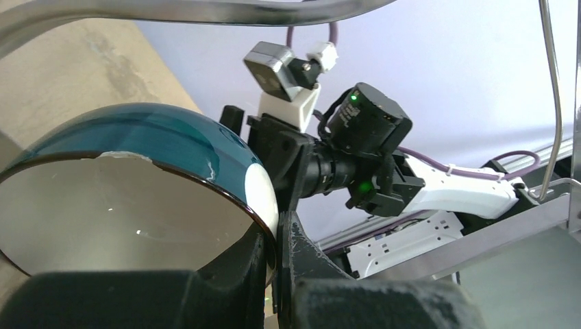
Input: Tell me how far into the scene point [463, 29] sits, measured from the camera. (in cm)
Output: 58.4 centimetres
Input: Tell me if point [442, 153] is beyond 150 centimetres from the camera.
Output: no
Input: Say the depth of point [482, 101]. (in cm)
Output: 69.6 centimetres
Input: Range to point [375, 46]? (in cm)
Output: 58.2 centimetres
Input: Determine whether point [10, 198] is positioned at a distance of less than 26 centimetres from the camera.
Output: yes
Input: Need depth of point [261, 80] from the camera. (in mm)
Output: 240 millimetres
